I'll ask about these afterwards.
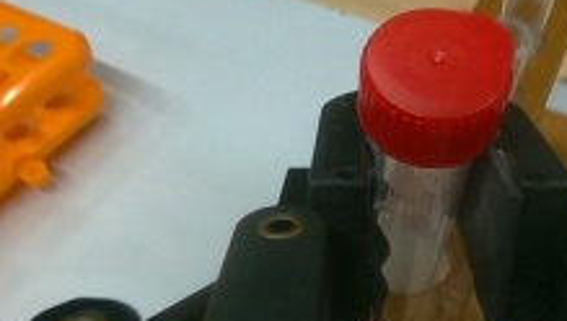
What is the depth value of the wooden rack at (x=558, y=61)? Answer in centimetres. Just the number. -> 17.1
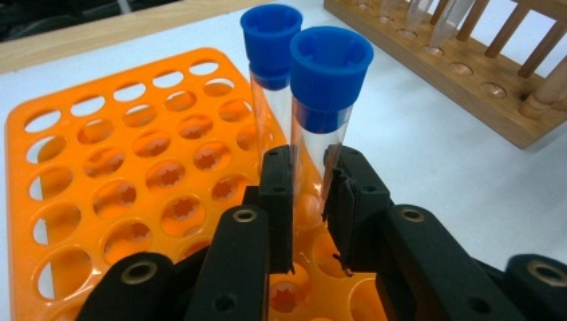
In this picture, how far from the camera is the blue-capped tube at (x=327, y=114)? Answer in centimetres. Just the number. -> 5.4
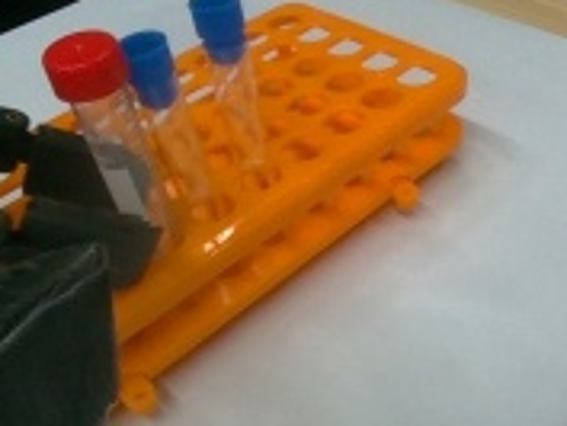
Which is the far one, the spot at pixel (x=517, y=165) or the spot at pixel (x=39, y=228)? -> spot at pixel (x=517, y=165)
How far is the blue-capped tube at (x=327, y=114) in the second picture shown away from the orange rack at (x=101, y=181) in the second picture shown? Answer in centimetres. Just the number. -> 11.7
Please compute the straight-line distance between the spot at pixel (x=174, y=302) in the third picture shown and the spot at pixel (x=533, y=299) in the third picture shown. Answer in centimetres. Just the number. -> 13.4
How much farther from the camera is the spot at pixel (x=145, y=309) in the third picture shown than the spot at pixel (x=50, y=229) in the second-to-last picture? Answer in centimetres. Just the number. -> 11.3
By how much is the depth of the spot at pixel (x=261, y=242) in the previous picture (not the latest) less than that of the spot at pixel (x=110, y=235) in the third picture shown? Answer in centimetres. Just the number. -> 14.7
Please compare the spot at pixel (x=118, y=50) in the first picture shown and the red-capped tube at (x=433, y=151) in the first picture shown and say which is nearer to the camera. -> red-capped tube at (x=433, y=151) in the first picture shown
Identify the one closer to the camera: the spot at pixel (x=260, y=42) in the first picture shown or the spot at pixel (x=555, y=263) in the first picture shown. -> spot at pixel (x=555, y=263) in the first picture shown
